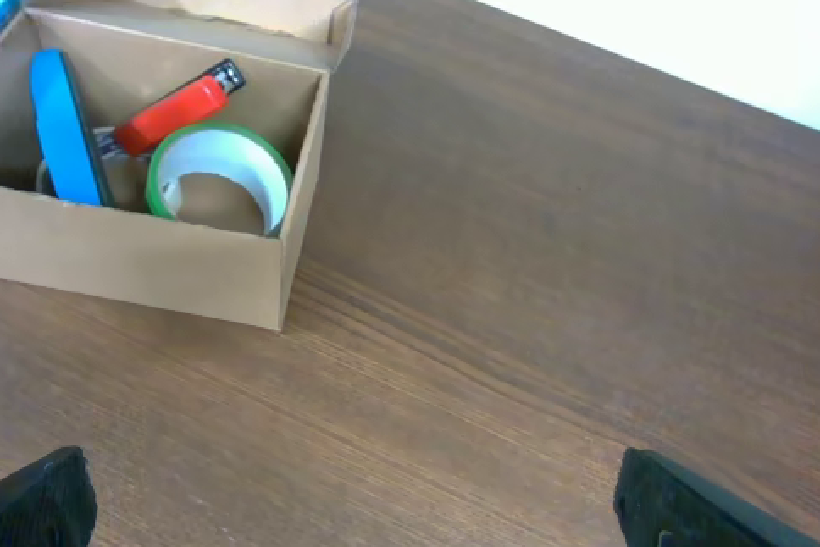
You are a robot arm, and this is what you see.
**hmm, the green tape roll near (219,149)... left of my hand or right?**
left

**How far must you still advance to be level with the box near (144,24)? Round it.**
32 centimetres

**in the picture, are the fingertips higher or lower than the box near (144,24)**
lower

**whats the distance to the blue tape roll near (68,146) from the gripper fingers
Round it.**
29 centimetres

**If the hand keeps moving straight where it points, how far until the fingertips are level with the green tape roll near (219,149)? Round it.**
29 centimetres

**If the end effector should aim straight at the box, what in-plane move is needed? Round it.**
left 14 centimetres / up 7 centimetres

